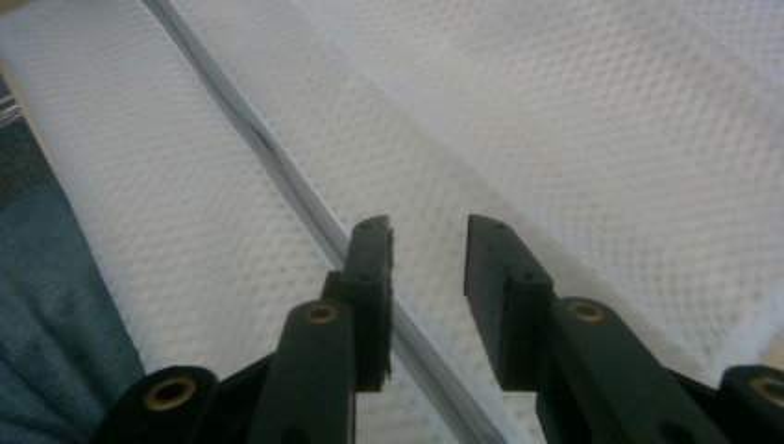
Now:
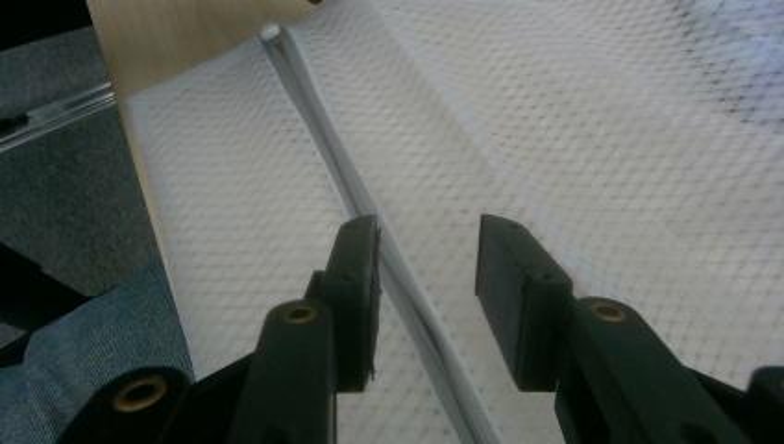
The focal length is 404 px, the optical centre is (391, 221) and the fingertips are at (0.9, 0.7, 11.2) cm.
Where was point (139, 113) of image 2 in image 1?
[6, 44]
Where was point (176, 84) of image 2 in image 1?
[37, 10]
